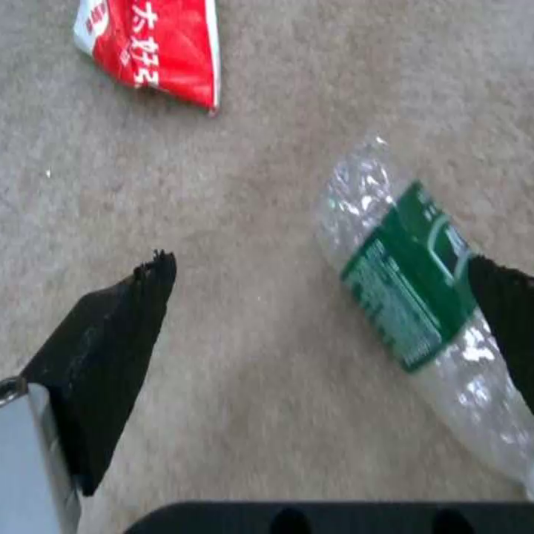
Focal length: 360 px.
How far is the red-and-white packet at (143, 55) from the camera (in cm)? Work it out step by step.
True size ≈ 8.4 cm
Opposite edges: (90, 55), (220, 55)
Size in pixels = 220 - 90 = 130 px
Depth = focal length · true size / size in pixels = 360 · 8.4 / 130 = 23.3 cm
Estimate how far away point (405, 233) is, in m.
0.170
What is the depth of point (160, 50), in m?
0.236
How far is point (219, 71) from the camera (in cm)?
24.6
